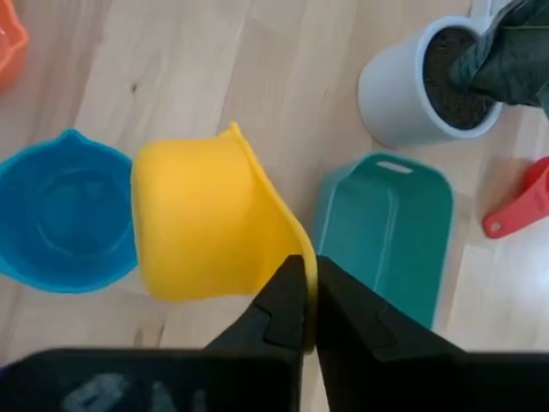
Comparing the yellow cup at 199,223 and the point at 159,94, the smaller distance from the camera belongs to the yellow cup at 199,223.
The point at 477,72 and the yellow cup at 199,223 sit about 22.2 centimetres from each other.
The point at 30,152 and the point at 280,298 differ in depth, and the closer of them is the point at 280,298.
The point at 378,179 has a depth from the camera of 32.7 centimetres.
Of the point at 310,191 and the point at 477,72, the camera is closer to the point at 477,72.
